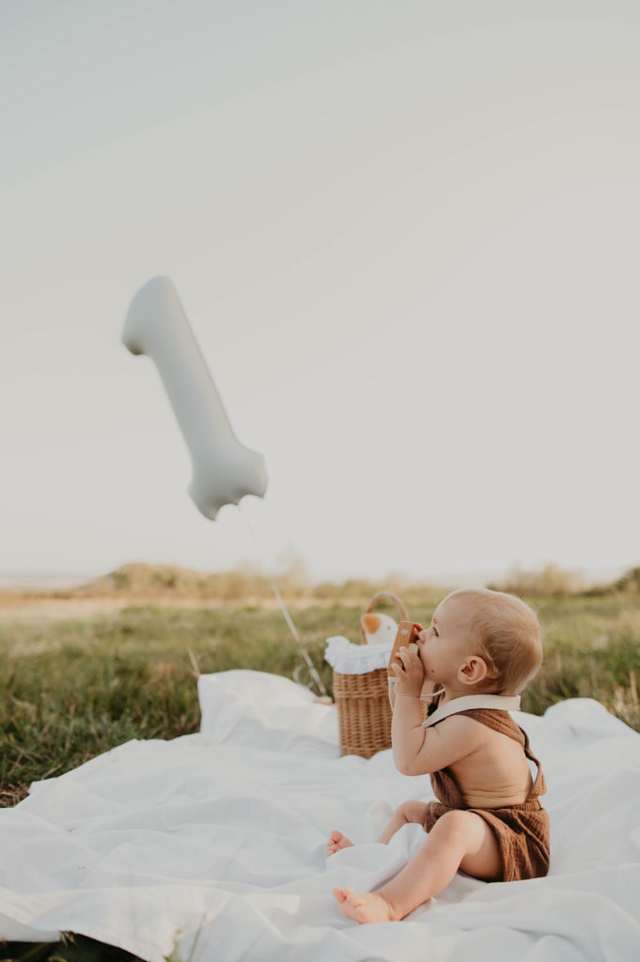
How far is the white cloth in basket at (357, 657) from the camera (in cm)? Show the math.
Edges: (324, 652), (388, 661)
Physical span ≈ 24.3 cm
Span in the image = √((388 - 324)² + (661 - 652)²) = 65 px
Focal length ≈ 750 px
Distance from the camera = focal length · physical span / span in the image = 750 · 24.3 / 65 = 280.4 cm
